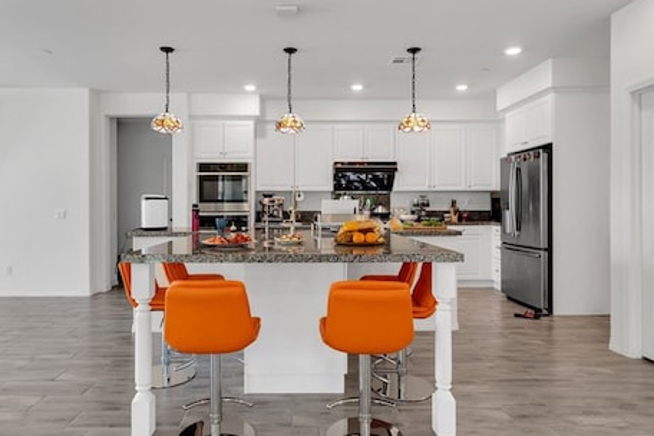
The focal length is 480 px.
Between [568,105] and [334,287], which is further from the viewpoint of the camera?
[568,105]

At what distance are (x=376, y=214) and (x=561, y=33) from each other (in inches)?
139

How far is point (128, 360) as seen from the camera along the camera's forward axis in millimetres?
3750

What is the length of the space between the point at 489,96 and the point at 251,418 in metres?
6.08

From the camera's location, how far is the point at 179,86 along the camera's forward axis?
6307 mm

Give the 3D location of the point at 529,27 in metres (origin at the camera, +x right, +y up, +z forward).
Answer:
(1.80, 1.70, 4.39)

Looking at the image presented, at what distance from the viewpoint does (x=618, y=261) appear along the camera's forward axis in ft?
13.5

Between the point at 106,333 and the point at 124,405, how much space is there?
5.92 ft

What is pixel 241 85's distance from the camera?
627 centimetres

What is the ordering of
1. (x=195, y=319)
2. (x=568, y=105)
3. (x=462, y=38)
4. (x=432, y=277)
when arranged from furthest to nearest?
(x=568, y=105) > (x=462, y=38) > (x=432, y=277) > (x=195, y=319)

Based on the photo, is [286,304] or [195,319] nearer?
[195,319]

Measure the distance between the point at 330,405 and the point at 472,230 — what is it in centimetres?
472

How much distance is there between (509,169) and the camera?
6.22 metres

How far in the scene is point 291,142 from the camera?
7.27 metres

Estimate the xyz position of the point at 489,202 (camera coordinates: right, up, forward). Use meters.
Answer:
(2.56, 0.25, 7.83)

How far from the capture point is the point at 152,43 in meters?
4.55

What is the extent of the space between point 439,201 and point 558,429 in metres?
5.23

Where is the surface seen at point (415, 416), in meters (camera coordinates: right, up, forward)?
(0.51, -1.16, 2.88)

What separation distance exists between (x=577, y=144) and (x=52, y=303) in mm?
6480

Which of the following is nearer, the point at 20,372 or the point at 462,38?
the point at 20,372

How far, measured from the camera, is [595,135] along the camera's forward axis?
554 cm

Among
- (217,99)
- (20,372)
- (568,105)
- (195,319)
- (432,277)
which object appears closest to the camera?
(195,319)

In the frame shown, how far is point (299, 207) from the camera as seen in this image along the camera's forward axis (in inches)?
299
